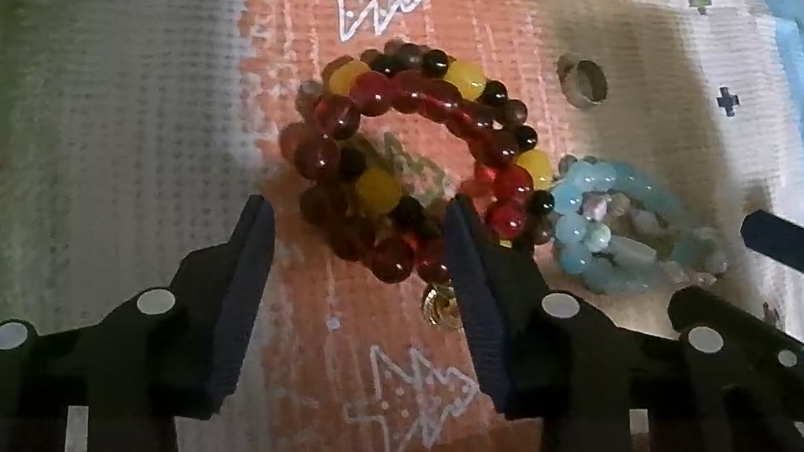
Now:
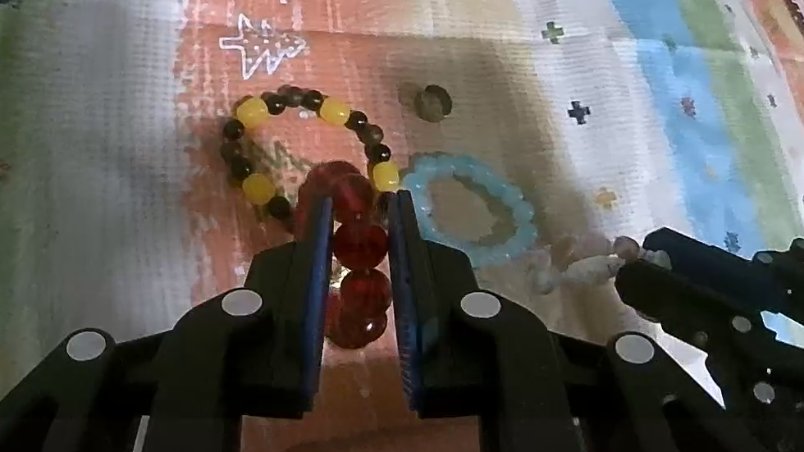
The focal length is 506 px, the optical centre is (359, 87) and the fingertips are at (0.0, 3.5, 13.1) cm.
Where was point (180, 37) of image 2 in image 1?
out of view
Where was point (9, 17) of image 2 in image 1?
out of view
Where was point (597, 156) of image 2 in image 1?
[745, 156]
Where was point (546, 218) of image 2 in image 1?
[704, 234]
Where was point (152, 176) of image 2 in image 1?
[206, 182]
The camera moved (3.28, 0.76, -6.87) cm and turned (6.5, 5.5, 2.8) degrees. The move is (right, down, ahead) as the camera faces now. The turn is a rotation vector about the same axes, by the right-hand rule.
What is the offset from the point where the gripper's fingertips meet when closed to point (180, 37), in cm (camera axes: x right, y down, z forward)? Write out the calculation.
Same point in image 1: out of view, so can't triangulate
Estimated depth: about 23.5 cm
Right of the camera: about -8.8 cm
Down from the camera: about -2.5 cm
Offset = (right, down, depth) - fingertips = (-8.8, -2.5, 23.5) - (0.0, 3.5, 13.1) = (-8.8, -6.0, 10.4) cm
If I closed now, would that point be between the fingertips? no
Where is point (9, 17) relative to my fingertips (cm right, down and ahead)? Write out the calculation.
Same point in image 1: out of view, so can't triangulate
Estimated depth: about 19.4 cm
Right of the camera: about -16.4 cm
Down from the camera: about -3.3 cm
Offset = (right, down, depth) - fingertips = (-16.4, -3.3, 19.4) - (0.0, 3.5, 13.1) = (-16.4, -6.8, 6.3) cm
If I closed now, would that point be between the fingertips? no
